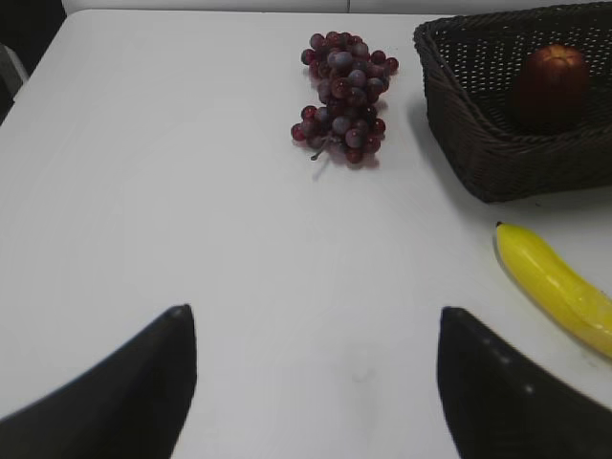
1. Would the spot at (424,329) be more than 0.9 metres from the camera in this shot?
nope
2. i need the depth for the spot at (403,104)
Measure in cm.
56.3 centimetres
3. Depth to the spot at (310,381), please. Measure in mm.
344 millimetres
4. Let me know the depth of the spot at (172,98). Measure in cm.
54.0 centimetres
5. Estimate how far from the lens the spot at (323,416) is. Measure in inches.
12.9 inches
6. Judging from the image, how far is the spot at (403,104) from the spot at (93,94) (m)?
0.357 metres
